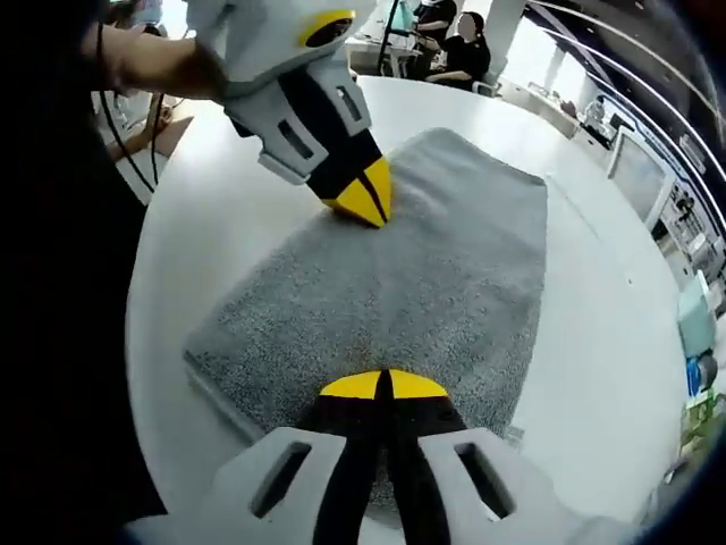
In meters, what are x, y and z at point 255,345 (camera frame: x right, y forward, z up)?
(-0.068, 0.118, -0.046)

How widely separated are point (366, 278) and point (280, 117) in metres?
0.108

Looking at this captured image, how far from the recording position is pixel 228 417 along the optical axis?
0.094 meters

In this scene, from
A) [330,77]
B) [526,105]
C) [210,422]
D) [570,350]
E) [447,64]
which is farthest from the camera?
[526,105]

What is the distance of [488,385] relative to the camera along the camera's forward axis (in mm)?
117

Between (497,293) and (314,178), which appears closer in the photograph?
(314,178)

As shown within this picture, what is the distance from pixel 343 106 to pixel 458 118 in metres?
0.345

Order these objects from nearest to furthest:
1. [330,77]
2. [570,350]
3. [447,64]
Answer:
[330,77], [570,350], [447,64]

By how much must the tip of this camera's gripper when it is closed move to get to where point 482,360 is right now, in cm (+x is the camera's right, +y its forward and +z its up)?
(5.2, -0.2, -0.2)

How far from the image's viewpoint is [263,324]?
12.5cm

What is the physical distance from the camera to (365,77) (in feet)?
1.499

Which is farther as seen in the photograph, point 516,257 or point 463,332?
point 516,257

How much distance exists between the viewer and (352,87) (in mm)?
122

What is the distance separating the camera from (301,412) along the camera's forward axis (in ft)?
0.335

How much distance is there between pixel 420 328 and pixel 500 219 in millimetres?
137

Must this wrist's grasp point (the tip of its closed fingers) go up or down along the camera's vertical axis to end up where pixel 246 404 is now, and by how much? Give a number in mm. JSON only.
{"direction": "down", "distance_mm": 21}

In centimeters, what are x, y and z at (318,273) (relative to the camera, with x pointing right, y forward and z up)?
(-3.6, 14.8, -0.6)

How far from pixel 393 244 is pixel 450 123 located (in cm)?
30.5

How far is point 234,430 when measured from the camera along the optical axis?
9.1cm

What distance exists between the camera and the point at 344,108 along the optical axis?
0.124 m

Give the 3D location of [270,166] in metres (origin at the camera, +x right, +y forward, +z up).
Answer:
(-0.057, 0.114, 0.053)

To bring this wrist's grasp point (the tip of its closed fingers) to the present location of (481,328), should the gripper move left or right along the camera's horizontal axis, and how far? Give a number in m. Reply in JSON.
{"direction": "right", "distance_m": 0.055}

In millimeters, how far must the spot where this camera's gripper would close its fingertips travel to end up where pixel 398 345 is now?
10

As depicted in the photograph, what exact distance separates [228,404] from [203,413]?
0.020 m

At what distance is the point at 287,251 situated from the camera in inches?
6.04

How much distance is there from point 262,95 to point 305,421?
145 millimetres

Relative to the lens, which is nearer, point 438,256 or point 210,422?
point 210,422
